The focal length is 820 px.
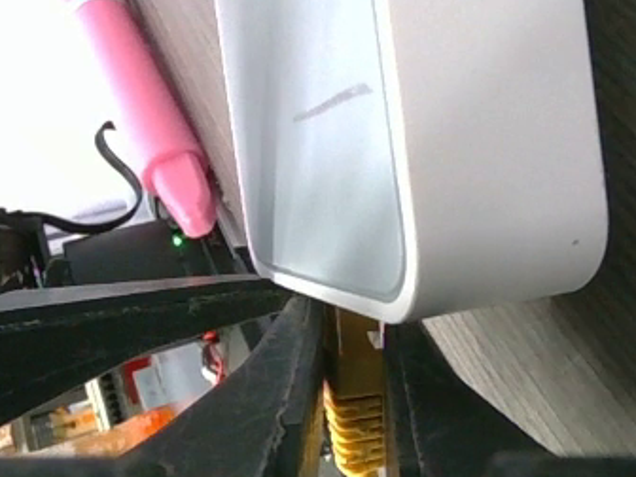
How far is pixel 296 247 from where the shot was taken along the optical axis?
0.13 meters

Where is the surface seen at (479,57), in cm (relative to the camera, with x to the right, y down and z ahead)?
(1.5, -1.7, 7.7)

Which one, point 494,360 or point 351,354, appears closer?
point 351,354

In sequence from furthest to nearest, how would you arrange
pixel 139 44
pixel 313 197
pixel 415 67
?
pixel 139 44 > pixel 313 197 > pixel 415 67

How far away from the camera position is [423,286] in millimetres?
80

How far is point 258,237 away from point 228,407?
66mm

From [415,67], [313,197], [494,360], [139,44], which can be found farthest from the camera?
[139,44]

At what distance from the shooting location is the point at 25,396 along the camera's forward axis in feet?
0.41

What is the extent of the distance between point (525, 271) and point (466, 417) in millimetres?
20

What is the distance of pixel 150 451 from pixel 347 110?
4.1 centimetres

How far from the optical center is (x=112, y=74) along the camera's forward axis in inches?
16.34

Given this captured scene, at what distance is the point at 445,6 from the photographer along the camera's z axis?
7.6 cm

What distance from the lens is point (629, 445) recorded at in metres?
0.12

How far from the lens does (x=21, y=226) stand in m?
0.38

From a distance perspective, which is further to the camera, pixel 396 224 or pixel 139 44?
pixel 139 44

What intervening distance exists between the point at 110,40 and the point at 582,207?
38.3cm

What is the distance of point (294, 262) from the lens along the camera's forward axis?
0.425ft

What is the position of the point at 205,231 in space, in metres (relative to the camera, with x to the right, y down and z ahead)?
(-0.050, -0.003, 0.375)

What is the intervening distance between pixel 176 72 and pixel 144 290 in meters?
0.27

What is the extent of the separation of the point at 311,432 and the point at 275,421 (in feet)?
0.04

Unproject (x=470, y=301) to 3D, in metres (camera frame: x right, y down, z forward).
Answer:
(0.016, 0.006, 0.083)

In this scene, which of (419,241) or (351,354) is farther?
(351,354)

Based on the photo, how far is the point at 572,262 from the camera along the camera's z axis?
8.3cm
